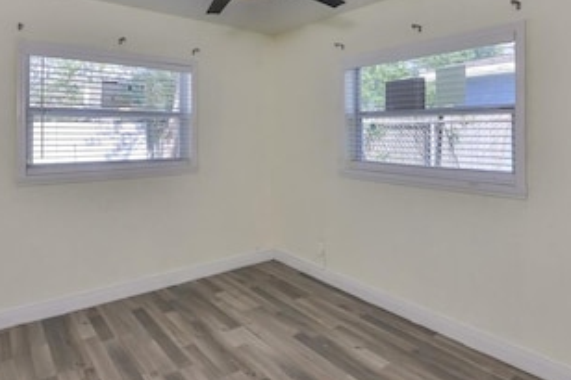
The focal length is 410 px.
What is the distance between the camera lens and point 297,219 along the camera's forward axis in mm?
4185

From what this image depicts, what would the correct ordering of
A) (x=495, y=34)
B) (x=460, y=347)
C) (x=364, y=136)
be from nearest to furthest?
(x=495, y=34) → (x=460, y=347) → (x=364, y=136)

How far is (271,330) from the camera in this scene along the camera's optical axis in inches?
120

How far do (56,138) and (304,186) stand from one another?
2224mm

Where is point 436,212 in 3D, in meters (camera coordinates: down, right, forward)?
(0.11, 1.04, 3.04)

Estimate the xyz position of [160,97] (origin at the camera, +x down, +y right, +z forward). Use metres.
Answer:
(-0.84, -1.12, 3.44)

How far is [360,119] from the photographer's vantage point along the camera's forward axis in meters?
3.49

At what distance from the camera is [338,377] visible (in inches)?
101

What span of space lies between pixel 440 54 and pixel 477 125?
0.55m

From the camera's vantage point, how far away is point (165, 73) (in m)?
3.44

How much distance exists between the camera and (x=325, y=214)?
388 cm

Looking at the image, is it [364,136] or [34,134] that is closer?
[34,134]

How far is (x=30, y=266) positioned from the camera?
3.00m

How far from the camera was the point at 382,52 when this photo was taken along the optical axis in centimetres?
313

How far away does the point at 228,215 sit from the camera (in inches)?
162

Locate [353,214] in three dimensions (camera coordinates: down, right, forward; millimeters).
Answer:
(153, 553, 3630)

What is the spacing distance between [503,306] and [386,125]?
1.42m

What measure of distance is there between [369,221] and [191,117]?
178 centimetres

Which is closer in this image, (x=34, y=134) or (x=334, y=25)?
(x=34, y=134)

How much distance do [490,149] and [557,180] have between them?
15.6 inches

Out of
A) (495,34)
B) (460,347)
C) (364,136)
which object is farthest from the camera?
(364,136)

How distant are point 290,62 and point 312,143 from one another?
2.84 ft
